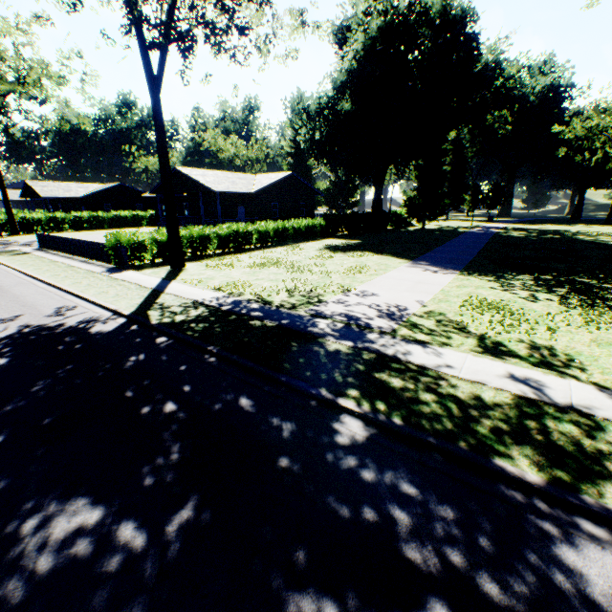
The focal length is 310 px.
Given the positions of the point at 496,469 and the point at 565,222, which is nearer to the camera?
the point at 496,469

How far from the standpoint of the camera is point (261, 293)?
12.2 metres

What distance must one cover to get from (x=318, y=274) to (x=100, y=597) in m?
13.5

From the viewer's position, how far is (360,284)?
1346 cm

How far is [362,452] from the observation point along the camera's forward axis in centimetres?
438

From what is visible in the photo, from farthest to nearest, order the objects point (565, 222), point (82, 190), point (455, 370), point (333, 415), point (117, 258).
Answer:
point (565, 222) → point (82, 190) → point (117, 258) → point (455, 370) → point (333, 415)

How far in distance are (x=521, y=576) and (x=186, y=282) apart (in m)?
13.6

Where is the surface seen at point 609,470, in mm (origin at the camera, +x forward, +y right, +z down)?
(3924, 3893, 2115)

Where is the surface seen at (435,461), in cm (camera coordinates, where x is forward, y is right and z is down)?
(423, 179, 215)

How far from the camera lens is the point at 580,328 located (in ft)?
28.3

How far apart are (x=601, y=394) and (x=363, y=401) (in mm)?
4314

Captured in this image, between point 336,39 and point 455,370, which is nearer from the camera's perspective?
point 455,370

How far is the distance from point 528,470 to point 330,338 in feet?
15.4

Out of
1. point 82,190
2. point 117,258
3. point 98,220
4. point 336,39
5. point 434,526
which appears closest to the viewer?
point 434,526

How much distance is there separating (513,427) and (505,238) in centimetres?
3200

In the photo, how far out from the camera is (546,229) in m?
41.5

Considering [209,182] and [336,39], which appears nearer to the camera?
[209,182]

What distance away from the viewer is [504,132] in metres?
59.2

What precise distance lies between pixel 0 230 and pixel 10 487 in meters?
40.5

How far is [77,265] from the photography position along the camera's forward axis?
57.4 feet

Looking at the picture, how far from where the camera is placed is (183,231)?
1936cm

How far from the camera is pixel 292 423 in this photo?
4977mm

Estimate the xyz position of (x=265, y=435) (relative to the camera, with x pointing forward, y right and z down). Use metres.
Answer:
(4.71, -0.63, 1.99)
